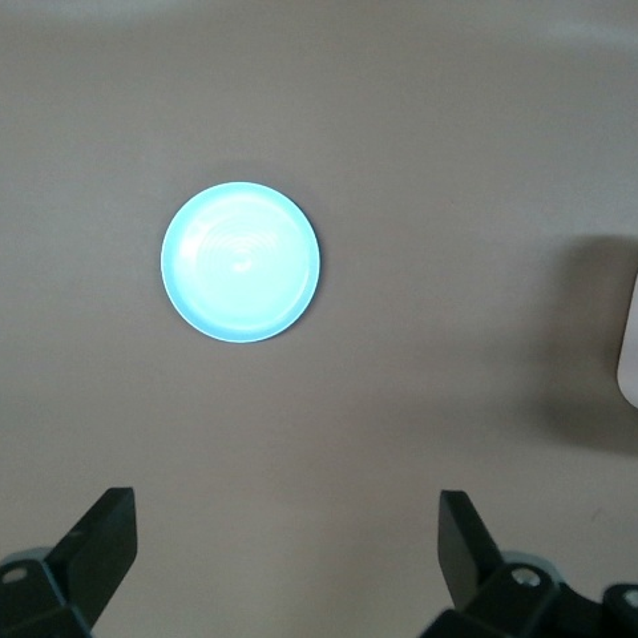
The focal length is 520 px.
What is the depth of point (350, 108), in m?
0.597
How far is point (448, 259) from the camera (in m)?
0.609
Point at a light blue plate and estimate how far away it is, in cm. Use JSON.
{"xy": [239, 249], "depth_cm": 61.0}
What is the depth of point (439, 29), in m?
0.586
